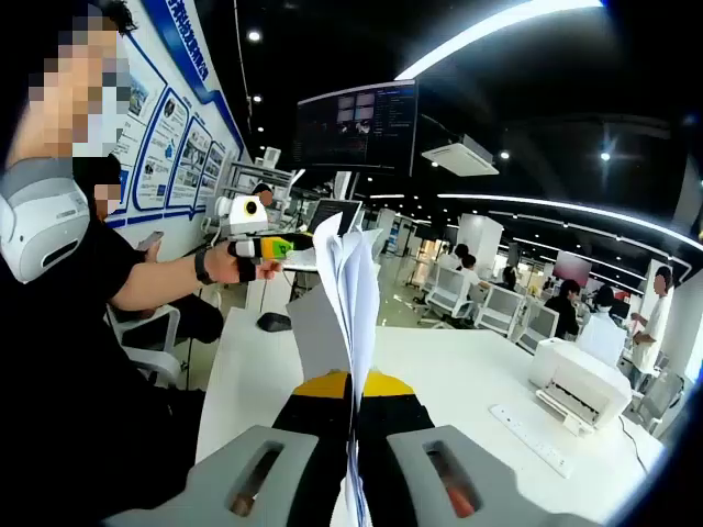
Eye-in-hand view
Which of these two is further from the camera: the surface at (510,181), the surface at (450,235)? Answer in a sentence. The surface at (450,235) is farther.
what is distance of the surface at (538,208) to the camera
[centimeters] Answer in a sentence. The camera is 386 centimeters from the surface at (538,208).
What's the camera depth reading for the surface at (484,129) (centimeters)? Tell me briefly. About 230 centimeters from the camera.
